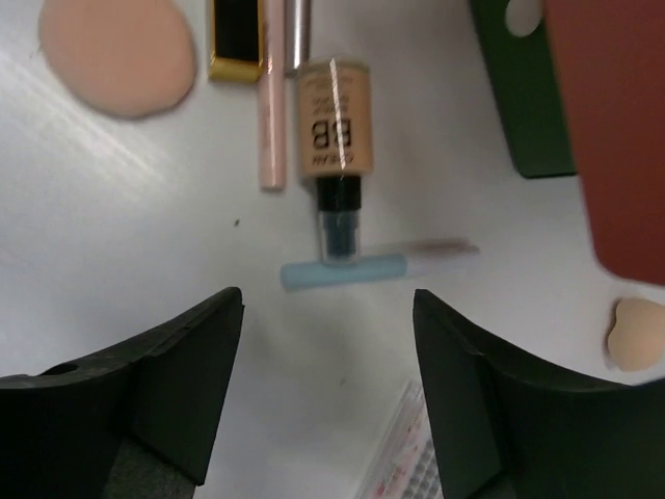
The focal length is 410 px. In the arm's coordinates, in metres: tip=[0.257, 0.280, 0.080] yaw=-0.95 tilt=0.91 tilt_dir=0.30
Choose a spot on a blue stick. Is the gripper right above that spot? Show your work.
Blue stick: pixel (343, 272)
Where the gripper would land: (284, 281)
Error right in the image ≈ 0.030 m
Error up in the image ≈ 0.004 m
Image right, in the arm's axes = (cos(yaw), sin(yaw)) = (cos(-0.95), sin(-0.95)) = (0.582, -0.813)
Image up, in the arm's axes = (-sin(yaw), cos(yaw)) = (0.813, 0.582)
Move = error right × image right + error up × image up = 0.030 × (0.582, -0.813) + 0.004 × (0.813, 0.582) = (0.021, -0.022) m
Goal = tip + move = (0.257, 0.280) + (0.021, -0.022) = (0.278, 0.258) m
Length of the move = √(0.021² + (-0.022)²) = 0.030 m
Lined up (within 0.02 m)? 0.030 ≥ 0.02, so no
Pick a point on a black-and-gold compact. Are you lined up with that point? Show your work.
Black-and-gold compact: pixel (237, 36)
Where the gripper would land: (284, 281)
Error right in the image ≈ -0.027 m
Error up in the image ≈ 0.110 m
Image right, in the arm's axes = (cos(yaw), sin(yaw)) = (cos(-0.95), sin(-0.95)) = (0.582, -0.813)
Image up, in the arm's axes = (-sin(yaw), cos(yaw)) = (0.813, 0.582)
Move = error right × image right + error up × image up = -0.027 × (0.582, -0.813) + 0.110 × (0.813, 0.582) = (0.074, 0.086) m
Goal = tip + move = (0.257, 0.280) + (0.074, 0.086) = (0.331, 0.366) m
Length of the move = √(0.074² + 0.086²) = 0.113 m
Lined up (within 0.02 m)? 0.113 ≥ 0.02, so no
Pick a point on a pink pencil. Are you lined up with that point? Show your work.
Pink pencil: pixel (272, 104)
Where the gripper would land: (284, 281)
Error right in the image ≈ -0.008 m
Error up in the image ≈ 0.087 m
Image right, in the arm's axes = (cos(yaw), sin(yaw)) = (cos(-0.95), sin(-0.95)) = (0.582, -0.813)
Image up, in the arm's axes = (-sin(yaw), cos(yaw)) = (0.813, 0.582)
Move = error right × image right + error up × image up = -0.008 × (0.582, -0.813) + 0.087 × (0.813, 0.582) = (0.066, 0.057) m
Goal = tip + move = (0.257, 0.280) + (0.066, 0.057) = (0.323, 0.337) m
Length of the move = √(0.066² + 0.057²) = 0.087 m
Lined up (within 0.02 m)? 0.087 ≥ 0.02, so no
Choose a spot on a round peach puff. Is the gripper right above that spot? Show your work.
Round peach puff: pixel (116, 52)
Where the gripper would land: (284, 281)
Error right in the image ≈ -0.075 m
Error up in the image ≈ 0.100 m
Image right, in the arm's axes = (cos(yaw), sin(yaw)) = (cos(-0.95), sin(-0.95)) = (0.582, -0.813)
Image up, in the arm's axes = (-sin(yaw), cos(yaw)) = (0.813, 0.582)
Move = error right × image right + error up × image up = -0.075 × (0.582, -0.813) + 0.100 × (0.813, 0.582) = (0.038, 0.119) m
Goal = tip + move = (0.257, 0.280) + (0.038, 0.119) = (0.295, 0.399) m
Length of the move = √(0.038² + 0.119²) = 0.125 m
Lined up (within 0.02 m)? 0.125 ≥ 0.02, so no
